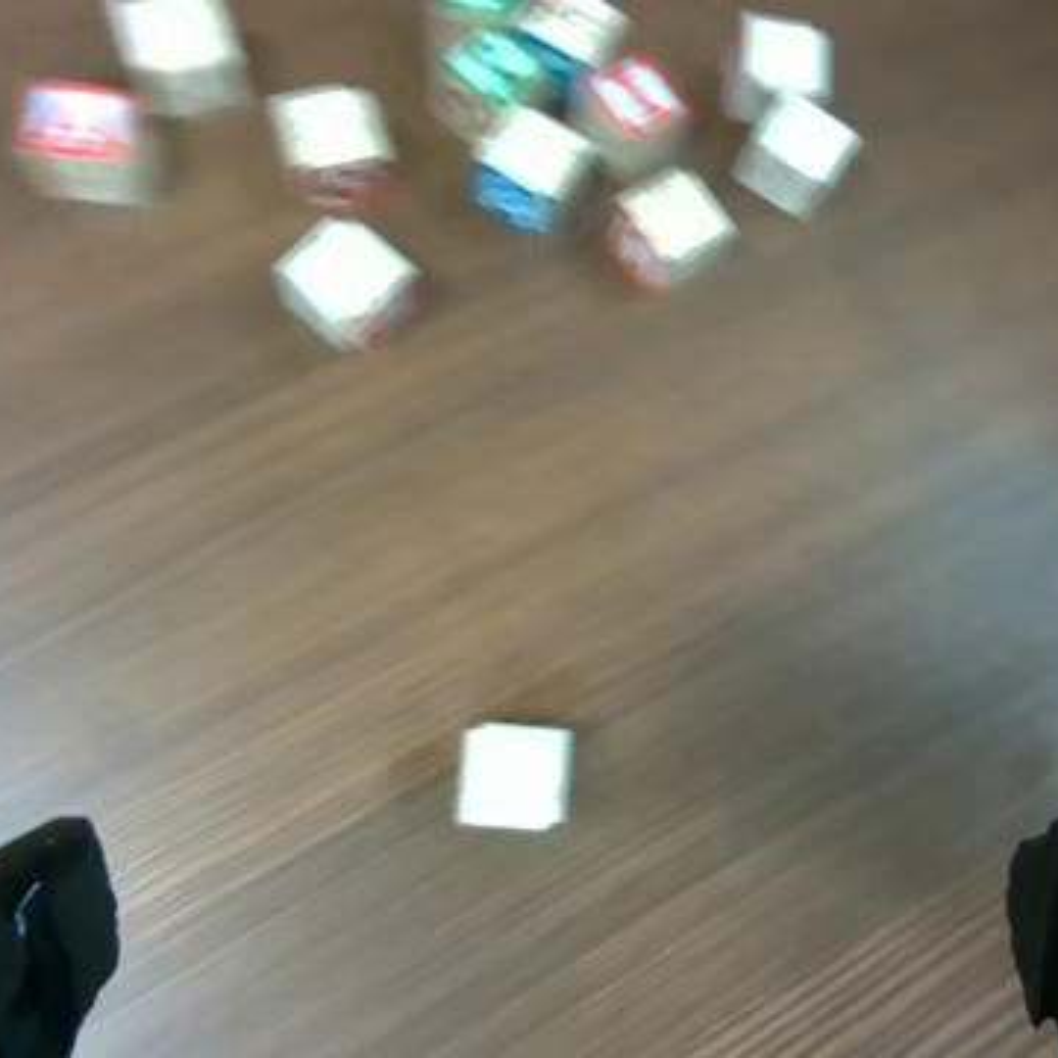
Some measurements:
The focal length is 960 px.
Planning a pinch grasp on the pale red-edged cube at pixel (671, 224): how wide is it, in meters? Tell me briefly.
Something like 0.044 m.
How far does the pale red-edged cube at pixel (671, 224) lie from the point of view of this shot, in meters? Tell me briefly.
Estimated at 0.363 m.
